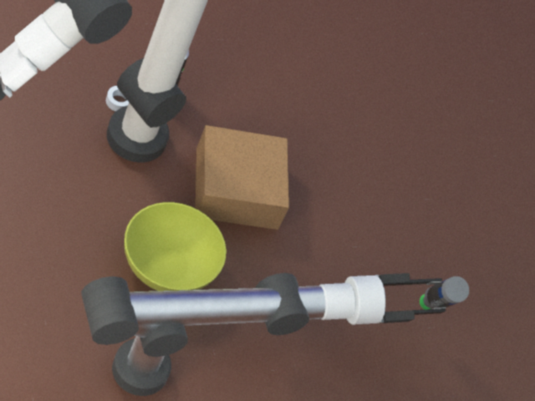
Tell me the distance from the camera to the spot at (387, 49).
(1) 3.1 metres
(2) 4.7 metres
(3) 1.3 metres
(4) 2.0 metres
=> 1
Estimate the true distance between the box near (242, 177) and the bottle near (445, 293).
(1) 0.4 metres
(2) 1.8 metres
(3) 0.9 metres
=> 1
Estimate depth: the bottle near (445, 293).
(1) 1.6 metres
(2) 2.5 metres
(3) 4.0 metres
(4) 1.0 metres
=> 2
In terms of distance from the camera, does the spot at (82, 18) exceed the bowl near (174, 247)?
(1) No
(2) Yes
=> 1
